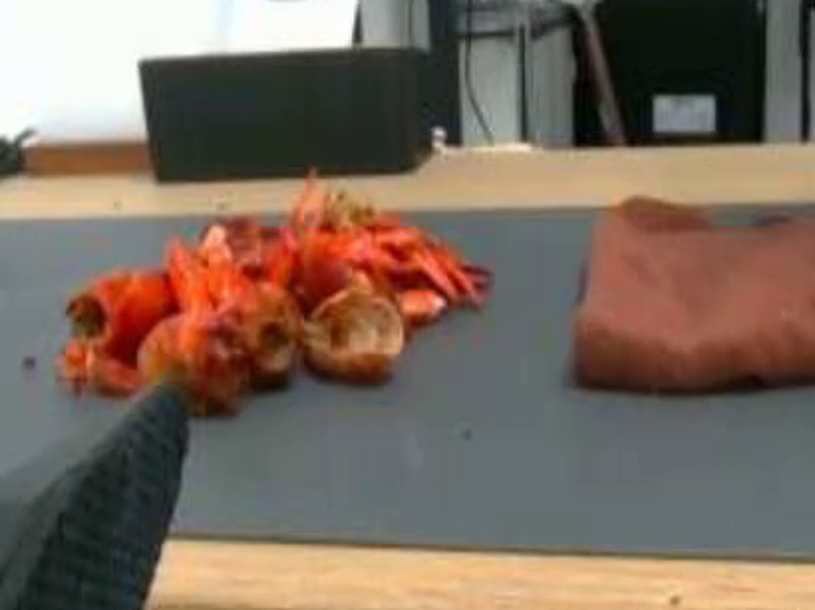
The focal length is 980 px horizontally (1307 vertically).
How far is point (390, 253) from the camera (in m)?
0.429
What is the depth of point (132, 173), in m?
0.902
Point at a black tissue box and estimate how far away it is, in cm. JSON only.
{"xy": [267, 114], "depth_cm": 81.1}
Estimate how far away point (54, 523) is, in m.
0.088
